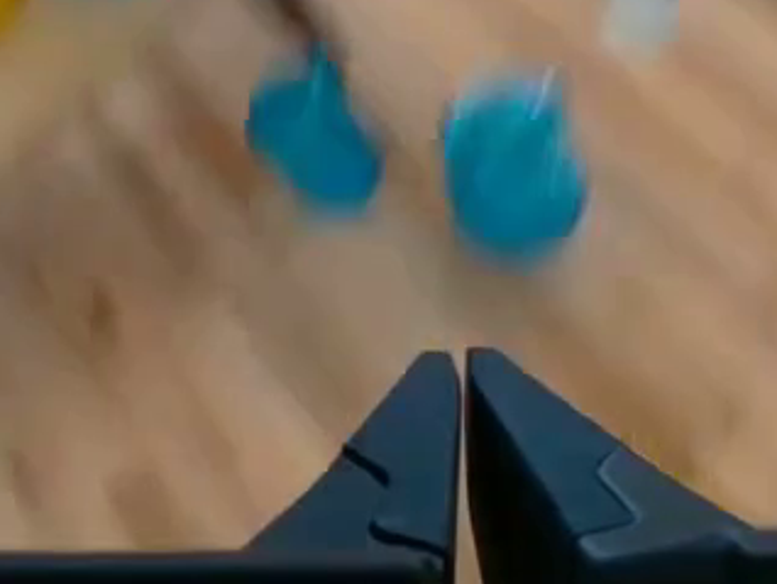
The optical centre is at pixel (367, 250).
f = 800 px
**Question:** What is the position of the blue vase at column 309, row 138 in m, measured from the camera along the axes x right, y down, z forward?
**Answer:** (-0.041, -0.061, 0.443)

